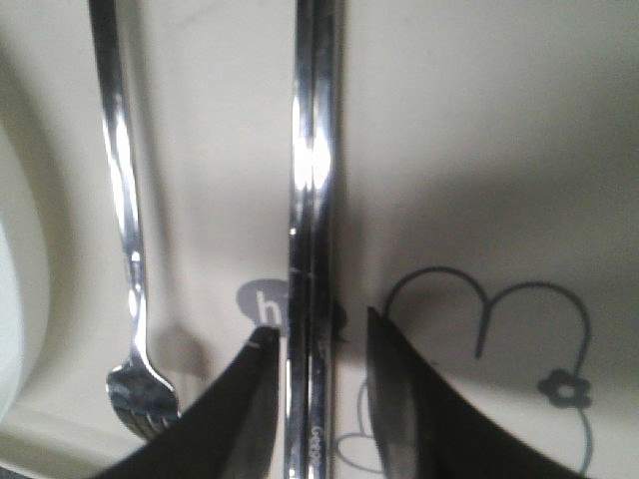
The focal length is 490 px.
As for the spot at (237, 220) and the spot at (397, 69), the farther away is the spot at (237, 220).
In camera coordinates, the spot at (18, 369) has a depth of fifteen centimetres.
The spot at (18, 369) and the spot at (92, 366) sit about two centimetres from each other.
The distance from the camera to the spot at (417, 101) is eleven centimetres.
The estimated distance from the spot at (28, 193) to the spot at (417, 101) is eleven centimetres.
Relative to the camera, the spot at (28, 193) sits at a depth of fourteen centimetres.
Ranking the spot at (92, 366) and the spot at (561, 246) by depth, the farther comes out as the spot at (92, 366).
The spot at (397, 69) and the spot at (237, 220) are six centimetres apart.
